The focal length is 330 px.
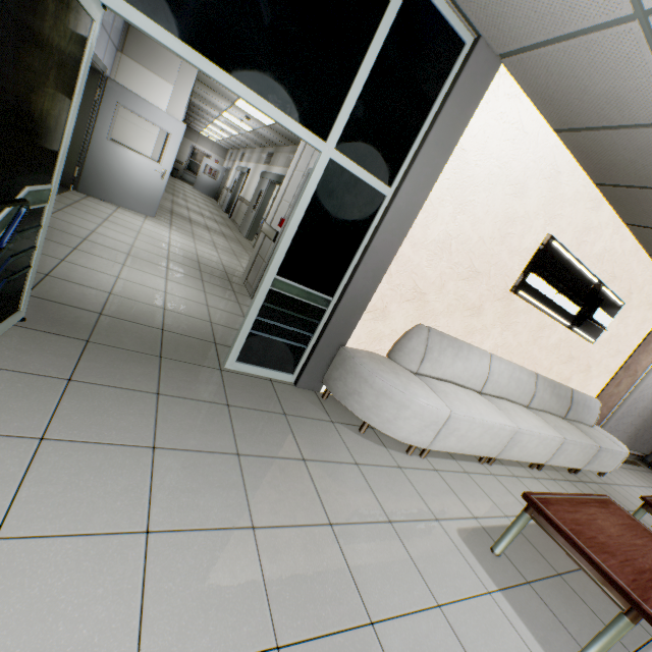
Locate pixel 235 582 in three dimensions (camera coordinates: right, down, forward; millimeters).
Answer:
(-391, 1112, 1415)

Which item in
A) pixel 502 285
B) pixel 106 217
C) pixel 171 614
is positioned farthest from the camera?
pixel 106 217

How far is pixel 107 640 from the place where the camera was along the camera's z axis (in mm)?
1074

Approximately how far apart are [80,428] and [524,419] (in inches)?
171

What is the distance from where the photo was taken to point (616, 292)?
4.86 metres

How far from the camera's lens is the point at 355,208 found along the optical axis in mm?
2809

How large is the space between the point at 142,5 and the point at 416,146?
203 cm

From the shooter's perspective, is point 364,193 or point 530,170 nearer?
point 364,193

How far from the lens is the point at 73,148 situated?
5.75 meters

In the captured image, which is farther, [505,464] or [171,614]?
[505,464]

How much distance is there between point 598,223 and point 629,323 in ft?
8.27

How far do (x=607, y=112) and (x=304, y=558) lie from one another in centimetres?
381

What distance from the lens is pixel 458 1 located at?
90.2 inches

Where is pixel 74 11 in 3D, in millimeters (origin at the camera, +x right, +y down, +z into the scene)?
(-1210, -1515, 1571)

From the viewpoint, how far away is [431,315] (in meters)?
3.61

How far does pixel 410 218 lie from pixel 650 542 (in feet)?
10.7

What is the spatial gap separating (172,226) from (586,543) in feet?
27.2

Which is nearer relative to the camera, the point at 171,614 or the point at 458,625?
the point at 171,614

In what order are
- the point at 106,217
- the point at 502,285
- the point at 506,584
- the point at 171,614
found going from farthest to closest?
the point at 106,217 → the point at 502,285 → the point at 506,584 → the point at 171,614

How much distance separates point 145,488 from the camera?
160cm

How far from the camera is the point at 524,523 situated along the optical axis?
2.31 metres

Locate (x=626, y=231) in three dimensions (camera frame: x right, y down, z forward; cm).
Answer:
(394, -124, 429)

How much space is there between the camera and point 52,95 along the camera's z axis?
1646 mm
